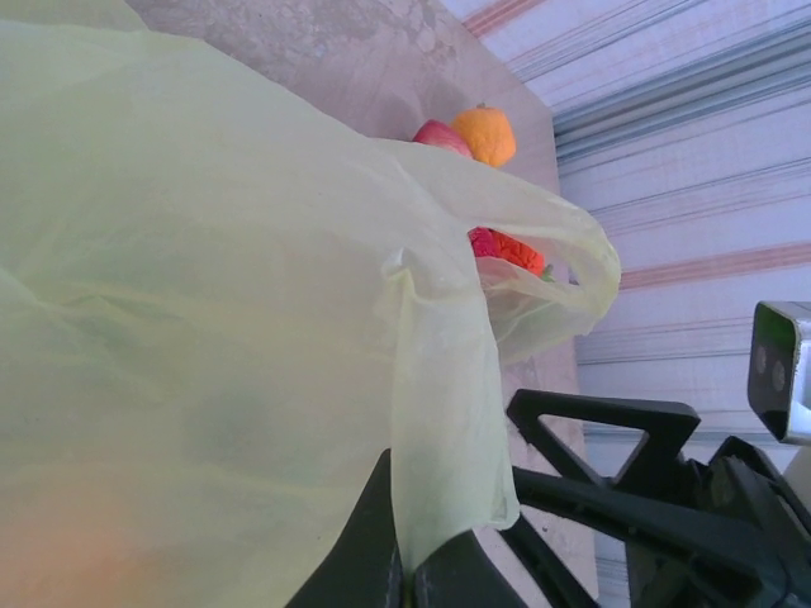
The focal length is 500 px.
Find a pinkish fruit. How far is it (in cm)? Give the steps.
Location: (437, 134)
Edge pixels: (418, 129), (466, 143)
Apparent size = sqrt((466 - 418)^2 + (143 - 129)^2) = 50 px
Real size ≈ 4.1 cm
Distance = focal length * real size / apparent size = 500 * 4.1 / 50 = 41.0 cm
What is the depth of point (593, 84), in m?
0.700
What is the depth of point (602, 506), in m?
0.149
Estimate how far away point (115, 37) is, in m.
0.243
